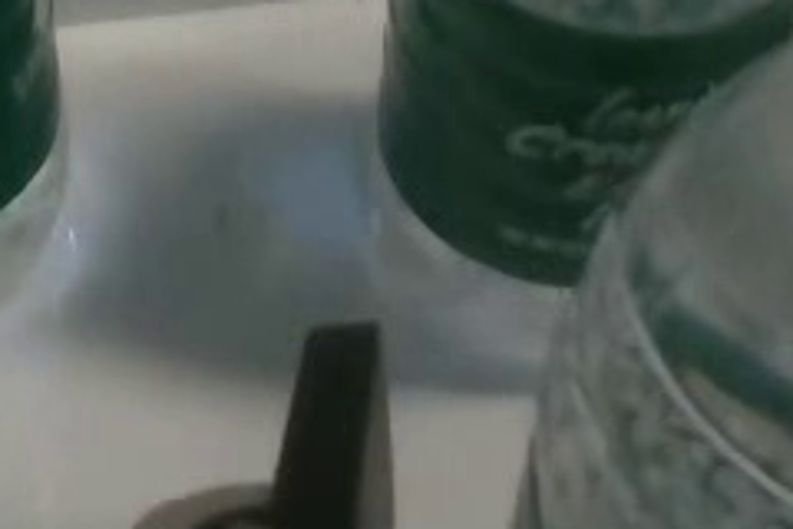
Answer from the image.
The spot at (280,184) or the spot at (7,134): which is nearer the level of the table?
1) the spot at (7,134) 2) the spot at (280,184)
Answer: 2
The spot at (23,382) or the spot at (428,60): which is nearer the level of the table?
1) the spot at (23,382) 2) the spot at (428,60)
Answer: 1
